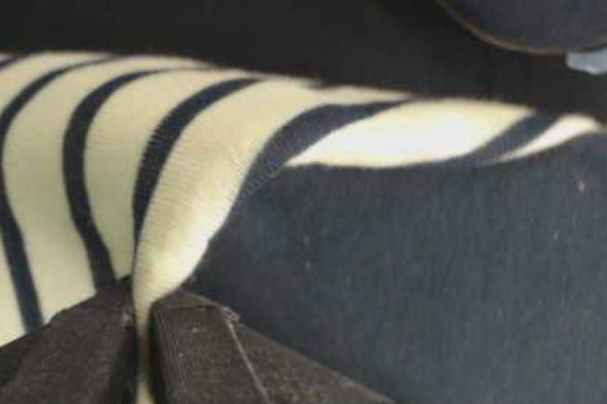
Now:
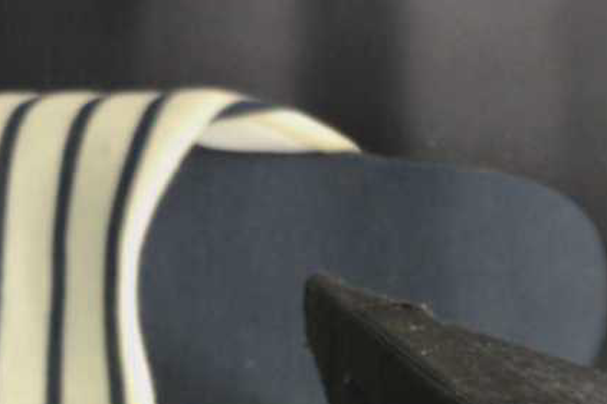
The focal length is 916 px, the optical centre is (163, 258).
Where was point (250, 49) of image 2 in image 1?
out of view
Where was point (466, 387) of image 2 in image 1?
on the gripper
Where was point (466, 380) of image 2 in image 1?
on the gripper
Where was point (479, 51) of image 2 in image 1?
out of view
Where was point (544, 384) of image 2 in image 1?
on the gripper
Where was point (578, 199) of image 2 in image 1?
out of view
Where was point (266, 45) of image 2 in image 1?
out of view
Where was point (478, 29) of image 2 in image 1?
out of view
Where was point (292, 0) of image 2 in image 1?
out of view
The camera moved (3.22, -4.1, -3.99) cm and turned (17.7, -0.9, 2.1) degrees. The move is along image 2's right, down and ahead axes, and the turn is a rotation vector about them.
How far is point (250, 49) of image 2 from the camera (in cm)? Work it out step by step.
Match in image 1: out of view, so can't triangulate
Depth: about 27.9 cm
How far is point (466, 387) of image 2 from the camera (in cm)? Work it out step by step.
Match in image 1: it moves with the camera, so can't triangulate
Depth: about 9.6 cm
